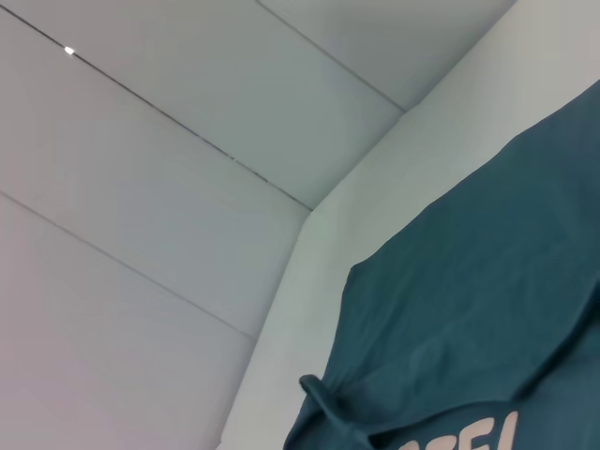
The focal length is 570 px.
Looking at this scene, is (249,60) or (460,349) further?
(249,60)

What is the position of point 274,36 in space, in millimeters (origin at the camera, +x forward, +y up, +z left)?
(1094, 366, 60)

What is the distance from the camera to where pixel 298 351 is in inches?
35.16

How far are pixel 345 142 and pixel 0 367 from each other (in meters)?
0.773

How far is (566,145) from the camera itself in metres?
0.535

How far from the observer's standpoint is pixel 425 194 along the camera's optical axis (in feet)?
2.590

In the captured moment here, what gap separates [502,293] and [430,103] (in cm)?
60.4

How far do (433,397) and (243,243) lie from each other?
813mm

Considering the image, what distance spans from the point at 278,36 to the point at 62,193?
514 mm

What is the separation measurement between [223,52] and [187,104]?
6.91 inches

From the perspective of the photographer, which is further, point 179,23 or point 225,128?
point 225,128

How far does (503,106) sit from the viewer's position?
72.4 cm

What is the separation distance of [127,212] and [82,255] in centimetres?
13.4

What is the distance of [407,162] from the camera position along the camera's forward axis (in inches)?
37.40

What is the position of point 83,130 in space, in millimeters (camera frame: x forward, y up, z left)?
(1190, 200, 461)

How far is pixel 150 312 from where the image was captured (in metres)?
1.073

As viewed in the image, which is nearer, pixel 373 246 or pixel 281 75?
pixel 373 246

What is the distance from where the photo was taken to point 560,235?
463mm

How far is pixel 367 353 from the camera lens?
2.151ft

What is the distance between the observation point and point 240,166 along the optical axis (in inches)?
53.38

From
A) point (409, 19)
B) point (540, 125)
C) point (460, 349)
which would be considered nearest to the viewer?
point (460, 349)

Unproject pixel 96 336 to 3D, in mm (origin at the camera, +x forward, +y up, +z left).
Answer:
(1001, -191, 367)

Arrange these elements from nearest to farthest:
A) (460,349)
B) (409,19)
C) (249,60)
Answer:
(460,349) → (409,19) → (249,60)
